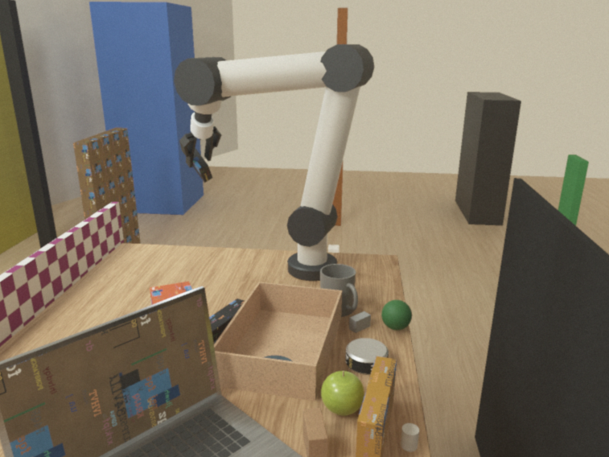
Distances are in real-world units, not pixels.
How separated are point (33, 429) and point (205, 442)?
0.249 metres

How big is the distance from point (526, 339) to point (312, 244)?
1.953 ft

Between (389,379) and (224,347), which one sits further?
(224,347)

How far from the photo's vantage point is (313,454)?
2.554 feet

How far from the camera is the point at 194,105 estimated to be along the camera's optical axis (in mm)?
1266

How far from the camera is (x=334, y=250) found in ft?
8.377

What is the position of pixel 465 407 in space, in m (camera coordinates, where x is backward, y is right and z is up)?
(-1.927, 0.604, -0.672)

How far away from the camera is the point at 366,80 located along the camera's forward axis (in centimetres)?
125.5

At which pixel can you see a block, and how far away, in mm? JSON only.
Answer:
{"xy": [360, 322], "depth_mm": 1148}

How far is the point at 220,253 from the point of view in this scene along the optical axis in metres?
1.573

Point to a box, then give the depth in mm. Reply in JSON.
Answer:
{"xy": [201, 166], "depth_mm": 1430}

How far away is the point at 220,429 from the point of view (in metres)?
0.848

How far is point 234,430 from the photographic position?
84.4cm

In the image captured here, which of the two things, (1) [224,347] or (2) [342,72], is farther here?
(2) [342,72]

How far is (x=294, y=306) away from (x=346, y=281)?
138 millimetres

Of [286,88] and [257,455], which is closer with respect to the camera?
[257,455]

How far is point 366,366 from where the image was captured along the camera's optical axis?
0.995 m

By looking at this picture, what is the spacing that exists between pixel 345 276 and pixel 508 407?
0.620m

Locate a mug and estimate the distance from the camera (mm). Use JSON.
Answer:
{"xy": [341, 285], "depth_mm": 1188}

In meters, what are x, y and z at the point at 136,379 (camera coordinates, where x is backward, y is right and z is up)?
(-0.810, -0.264, -0.237)
